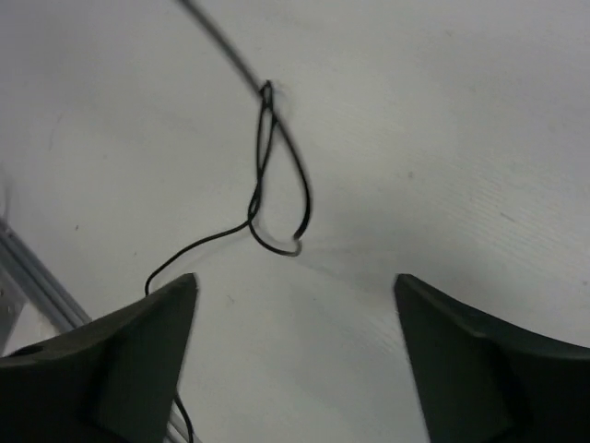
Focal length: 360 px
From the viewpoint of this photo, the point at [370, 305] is 24.3 centimeters away.
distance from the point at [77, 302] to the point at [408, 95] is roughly 36.5 centimeters
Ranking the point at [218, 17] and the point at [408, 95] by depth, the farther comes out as the point at [218, 17].
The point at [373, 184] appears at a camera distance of 24.8 centimeters.
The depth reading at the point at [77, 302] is 36.7 centimeters.
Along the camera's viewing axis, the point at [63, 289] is 37.9 centimeters out.
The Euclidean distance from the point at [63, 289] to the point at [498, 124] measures 42.4 centimeters.
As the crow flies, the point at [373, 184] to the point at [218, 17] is 20.9 centimeters.
